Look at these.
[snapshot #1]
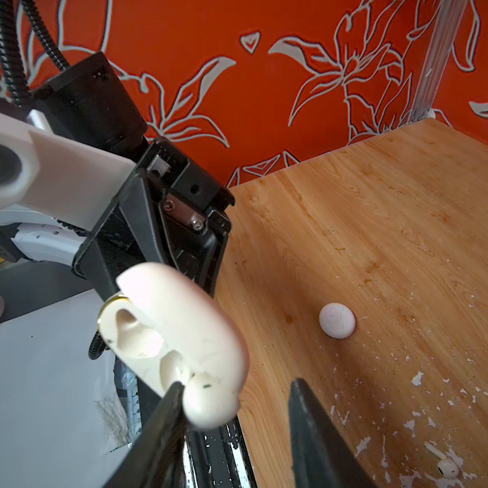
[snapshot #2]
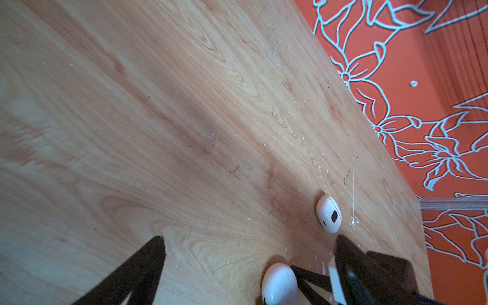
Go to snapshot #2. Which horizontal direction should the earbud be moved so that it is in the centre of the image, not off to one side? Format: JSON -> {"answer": "left"}
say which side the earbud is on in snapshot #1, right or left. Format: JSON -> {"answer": "right"}
